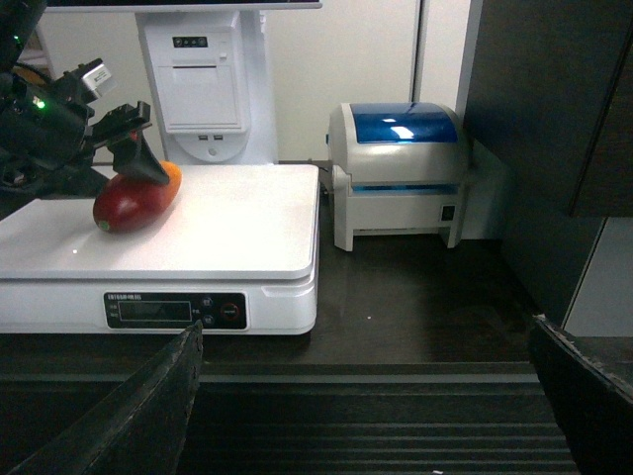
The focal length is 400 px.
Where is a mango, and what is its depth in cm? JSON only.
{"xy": [137, 200], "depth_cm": 38.8}
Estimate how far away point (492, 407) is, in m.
0.407
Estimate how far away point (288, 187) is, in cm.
52.0
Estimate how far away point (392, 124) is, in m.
0.492
